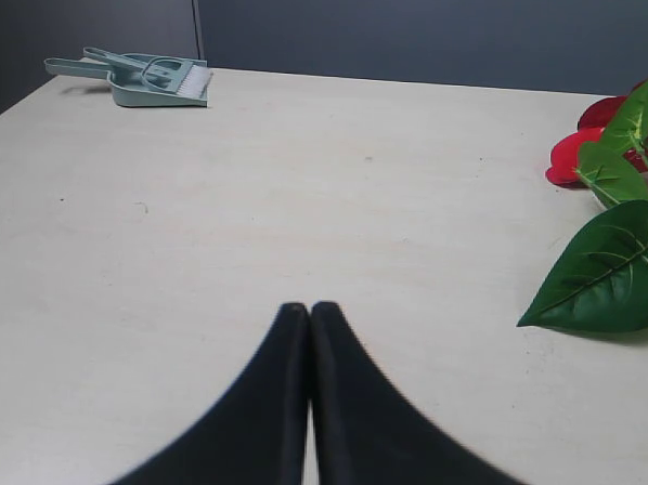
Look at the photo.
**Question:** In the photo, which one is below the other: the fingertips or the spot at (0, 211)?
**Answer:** the fingertips

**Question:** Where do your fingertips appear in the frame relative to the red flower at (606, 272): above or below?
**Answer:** below

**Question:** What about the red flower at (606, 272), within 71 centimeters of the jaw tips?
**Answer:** yes

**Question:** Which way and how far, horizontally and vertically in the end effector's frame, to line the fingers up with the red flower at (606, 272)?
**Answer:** 18.7 centimeters right, 8.7 centimeters down

